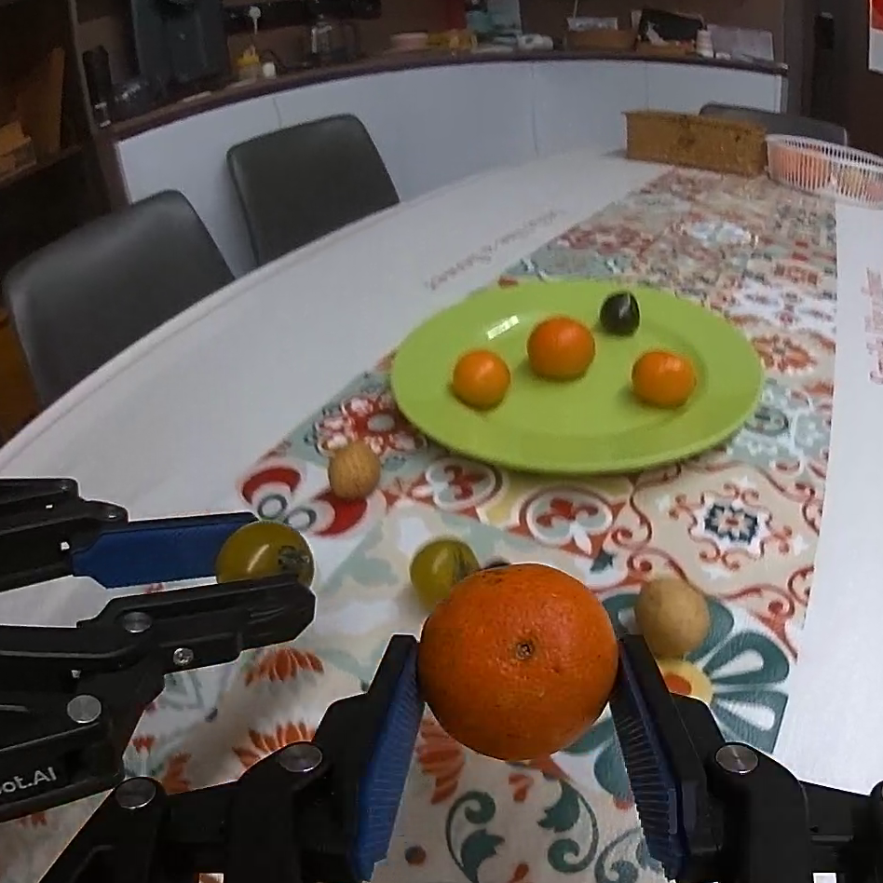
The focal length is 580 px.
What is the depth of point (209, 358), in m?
0.418
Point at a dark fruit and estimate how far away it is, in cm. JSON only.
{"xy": [619, 313], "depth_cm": 36.2}
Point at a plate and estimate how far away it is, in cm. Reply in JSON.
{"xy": [589, 427], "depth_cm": 29.8}
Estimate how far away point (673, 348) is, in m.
0.354
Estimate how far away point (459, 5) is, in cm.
173.8
